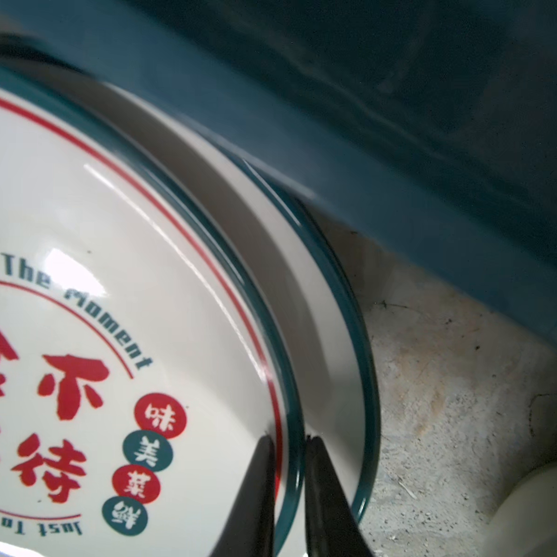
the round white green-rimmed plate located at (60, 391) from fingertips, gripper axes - 7.5 cm left, 0.8 cm up, 1.6 cm forward
